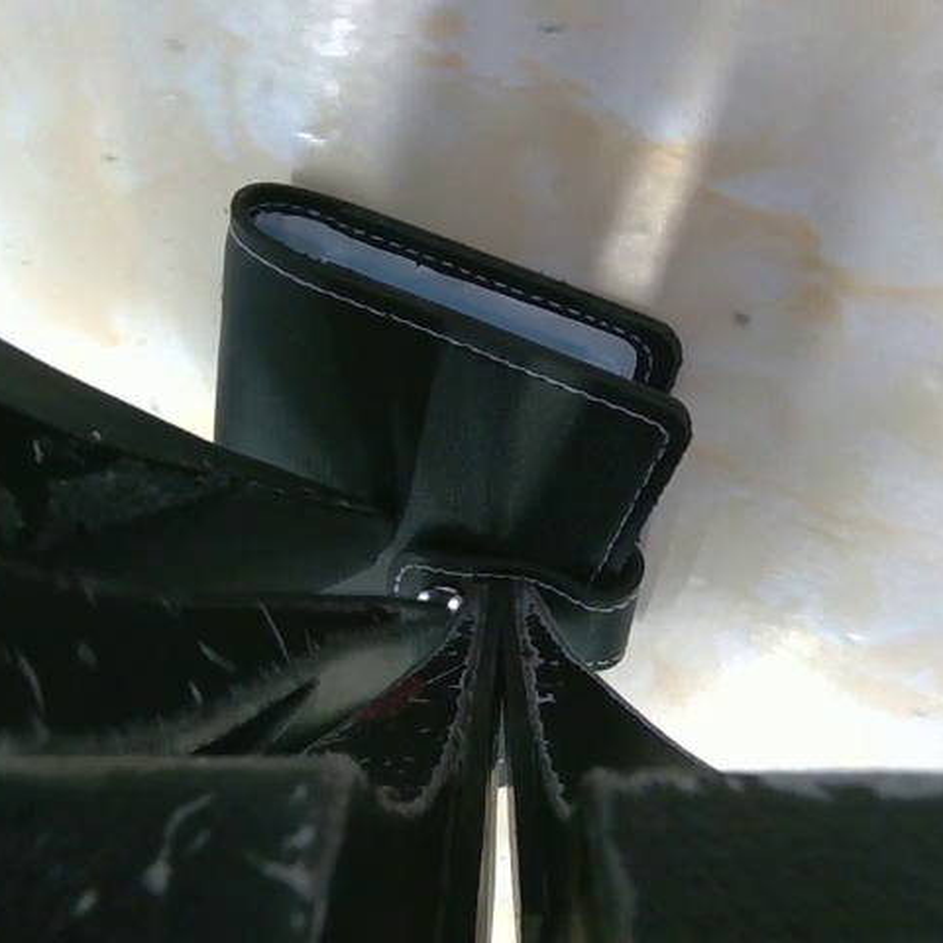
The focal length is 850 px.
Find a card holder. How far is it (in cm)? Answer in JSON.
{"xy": [446, 384], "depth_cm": 13.1}
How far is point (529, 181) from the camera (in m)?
0.123
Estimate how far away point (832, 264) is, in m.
0.114
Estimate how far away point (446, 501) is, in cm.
14.3
